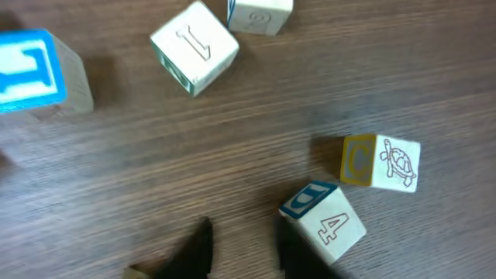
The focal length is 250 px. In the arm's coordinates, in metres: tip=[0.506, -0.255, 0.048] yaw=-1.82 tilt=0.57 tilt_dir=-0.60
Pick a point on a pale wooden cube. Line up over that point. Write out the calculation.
Pale wooden cube: pixel (318, 210)
Spot straight below the gripper: (227, 204)
Gap right in the image ≈ 0.042 m
Gap up in the image ≈ 0.000 m
Image right, in the arm's axes = (cos(yaw), sin(yaw)) = (cos(-1.82), sin(-1.82)) = (-0.247, -0.969)
Image up, in the arm's axes = (-sin(yaw), cos(yaw)) = (0.969, -0.247)
Move = gap right * image right + gap up * image up = 0.042 * (-0.247, -0.969) + 0.000 * (0.969, -0.247) = (-0.010, -0.041) m
Target = tip + move = (0.506, -0.255) + (-0.010, -0.041) = (0.496, -0.296) m
Length of the move = sqrt((-0.010)^2 + (-0.041)^2) = 0.042 m
Lined up before moving (within 0.02 m)? 0.042 >= 0.02, so no
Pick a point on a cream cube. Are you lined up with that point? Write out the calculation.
Cream cube: pixel (257, 16)
Spot straight below the gripper: (227, 204)
Gap right in the image ≈ 0.012 m
Gap up in the image ≈ 0.103 m
Image right, in the arm's axes = (cos(yaw), sin(yaw)) = (cos(-1.82), sin(-1.82)) = (-0.247, -0.969)
Image up, in the arm's axes = (-sin(yaw), cos(yaw)) = (0.969, -0.247)
Move = gap right * image right + gap up * image up = 0.012 * (-0.247, -0.969) + 0.103 * (0.969, -0.247) = (0.097, -0.037) m
Target = tip + move = (0.506, -0.255) + (0.097, -0.037) = (0.603, -0.292) m
Length of the move = sqrt(0.097^2 + (-0.037)^2) = 0.104 m
Lined up (within 0.02 m)? 0.104 >= 0.02, so no
